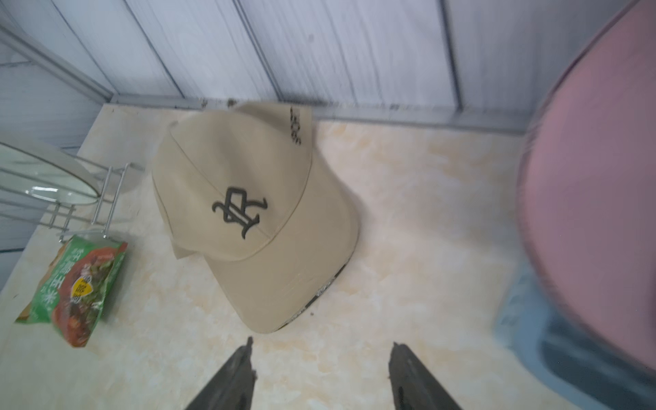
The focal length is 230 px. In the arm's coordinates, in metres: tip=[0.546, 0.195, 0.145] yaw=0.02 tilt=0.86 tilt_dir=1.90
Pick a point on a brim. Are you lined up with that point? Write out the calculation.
Brim: pixel (272, 284)
Spot straight below the gripper: (370, 327)
Error right in the picture ~ -0.092 m
Error up in the picture ~ 0.035 m
Picture right, in the arm's axes = (cos(yaw), sin(yaw)) = (cos(0.02), sin(0.02)) = (1.000, 0.020)
Picture up, in the arm's axes = (-sin(yaw), cos(yaw)) = (-0.020, 1.000)
Move = error right * picture right + error up * picture up = -0.092 * (1.000, 0.020) + 0.035 * (-0.020, 1.000) = (-0.093, 0.033) m
Goal = tip + move = (0.546, 0.195) + (-0.093, 0.033) = (0.453, 0.228) m
Distance to move = sqrt((-0.093)**2 + 0.033**2) = 0.099 m
Lined up (within 0.02 m)? 0.099 >= 0.02, so no
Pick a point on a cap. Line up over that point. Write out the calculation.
Cap: pixel (256, 205)
Spot straight below the gripper: (370, 327)
Error right in the picture ~ -0.096 m
Error up in the picture ~ 0.100 m
Picture right, in the arm's axes = (cos(yaw), sin(yaw)) = (cos(0.02), sin(0.02)) = (1.000, 0.020)
Picture up, in the arm's axes = (-sin(yaw), cos(yaw)) = (-0.020, 1.000)
Move = error right * picture right + error up * picture up = -0.096 * (1.000, 0.020) + 0.100 * (-0.020, 1.000) = (-0.098, 0.098) m
Goal = tip + move = (0.546, 0.195) + (-0.098, 0.098) = (0.448, 0.293) m
Distance to move = sqrt((-0.098)**2 + 0.098**2) = 0.139 m
Lined up already (within 0.02 m)? 0.139 >= 0.02, so no
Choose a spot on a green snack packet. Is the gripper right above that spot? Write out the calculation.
Green snack packet: pixel (76, 284)
Spot straight below the gripper: (370, 327)
Error right in the picture ~ -0.366 m
Error up in the picture ~ 0.038 m
Picture right, in the arm's axes = (cos(yaw), sin(yaw)) = (cos(0.02), sin(0.02)) = (1.000, 0.020)
Picture up, in the arm's axes = (-sin(yaw), cos(yaw)) = (-0.020, 1.000)
Move = error right * picture right + error up * picture up = -0.366 * (1.000, 0.020) + 0.038 * (-0.020, 1.000) = (-0.367, 0.031) m
Goal = tip + move = (0.546, 0.195) + (-0.367, 0.031) = (0.179, 0.226) m
Distance to move = sqrt((-0.367)**2 + 0.031**2) = 0.368 m
Lined up (within 0.02 m)? 0.368 >= 0.02, so no
